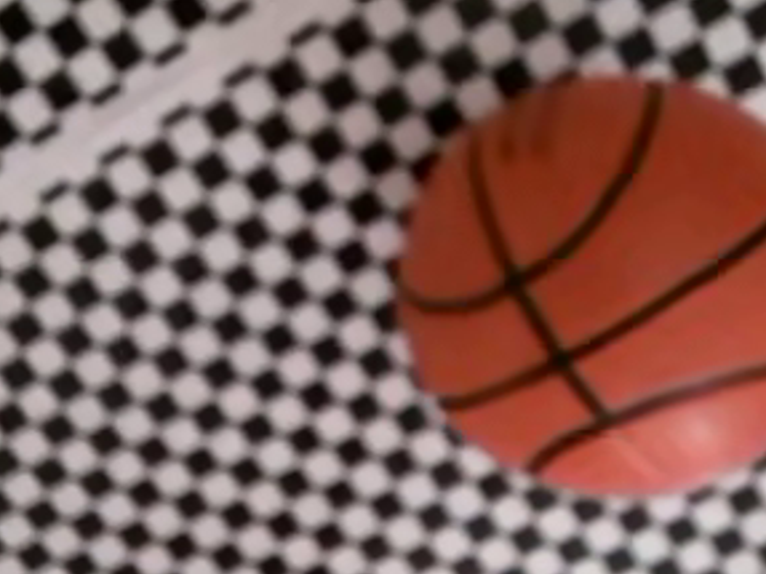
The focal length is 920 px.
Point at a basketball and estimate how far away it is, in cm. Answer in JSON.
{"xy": [628, 281], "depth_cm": 11.7}
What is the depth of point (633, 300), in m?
0.117
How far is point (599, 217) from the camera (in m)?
0.119
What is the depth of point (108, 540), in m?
0.201
